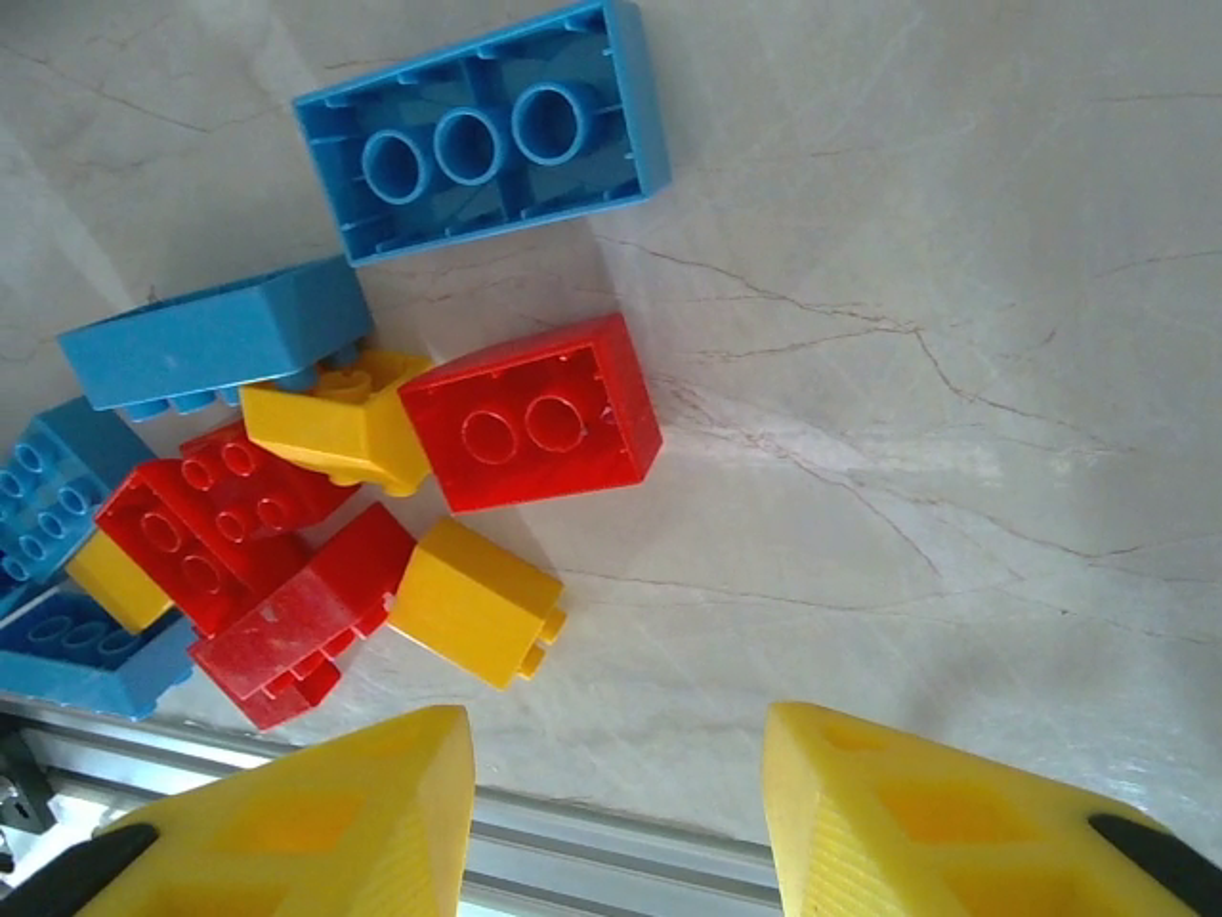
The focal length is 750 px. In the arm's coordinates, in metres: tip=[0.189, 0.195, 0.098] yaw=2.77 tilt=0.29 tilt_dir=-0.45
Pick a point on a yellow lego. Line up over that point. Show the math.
Yellow lego: pixel (472, 602)
Where the gripper would land: (723, 454)
Gap right in the image ≈ -0.060 m
Gap up in the image ≈ -0.044 m
Image right, in the arm's axes = (cos(yaw), sin(yaw)) = (cos(2.77), sin(2.77)) = (-0.932, 0.363)
Image up, in the arm's axes = (-sin(yaw), cos(yaw)) = (-0.363, -0.932)
Move = gap right × image right + gap up × image up = -0.060 × (-0.932, 0.363) + (-0.044) × (-0.363, -0.932) = (0.072, 0.019) m
New position = tip + move = (0.189, 0.195) + (0.072, 0.019) = (0.261, 0.214) m
Length of the move = √(0.072² + 0.019²) = 0.074 m
Lined up before the move (within 0.02 m)? 0.074 ≥ 0.02, so no
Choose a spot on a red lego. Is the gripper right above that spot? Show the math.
Red lego: pixel (545, 415)
Where the gripper would land: (723, 454)
Gap right in the image ≈ -0.035 m
Gap up in the image ≈ 0.013 m
Image right, in the arm's axes = (cos(yaw), sin(yaw)) = (cos(2.77), sin(2.77)) = (-0.932, 0.363)
Image up, in the arm's axes = (-sin(yaw), cos(yaw)) = (-0.363, -0.932)
Move = gap right × image right + gap up × image up = -0.035 × (-0.932, 0.363) + 0.013 × (-0.363, -0.932) = (0.028, -0.025) m
New position = tip + move = (0.189, 0.195) + (0.028, -0.025) = (0.217, 0.170) m
Length of the move = √(0.028² + (-0.025)²) = 0.038 m
Lined up (within 0.02 m)? 0.038 ≥ 0.02, so no
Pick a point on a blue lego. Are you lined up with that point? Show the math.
Blue lego: pixel (180, 352)
Where the gripper would land: (723, 454)
Gap right in the image ≈ -0.115 m
Gap up in the image ≈ 0.025 m
Image right, in the arm's axes = (cos(yaw), sin(yaw)) = (cos(2.77), sin(2.77)) = (-0.932, 0.363)
Image up, in the arm's axes = (-sin(yaw), cos(yaw)) = (-0.363, -0.932)
Move = gap right × image right + gap up × image up = -0.115 × (-0.932, 0.363) + 0.025 × (-0.363, -0.932) = (0.098, -0.065) m
New position = tip + move = (0.189, 0.195) + (0.098, -0.065) = (0.287, 0.130) m
Length of the move = √(0.098² + (-0.065)²) = 0.118 m
Lined up (within 0.02 m)? 0.118 ≥ 0.02, so no
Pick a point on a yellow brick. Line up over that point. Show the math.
Yellow brick: pixel (104, 572)
Where the gripper would land: (723, 454)
Gap right in the image ≈ -0.191 m
Gap up in the image ≈ -0.058 m
Image right, in the arm's axes = (cos(yaw), sin(yaw)) = (cos(2.77), sin(2.77)) = (-0.932, 0.363)
Image up, in the arm's axes = (-sin(yaw), cos(yaw)) = (-0.363, -0.932)
Move = gap right × image right + gap up × image up = -0.191 × (-0.932, 0.363) + (-0.058) × (-0.363, -0.932) = (0.199, -0.015) m
New position = tip + move = (0.189, 0.195) + (0.199, -0.015) = (0.388, 0.180) m
Length of the move = √(0.199² + (-0.015)²) = 0.200 m
Lined up before the move (within 0.02 m)? 0.200 ≥ 0.02, so no
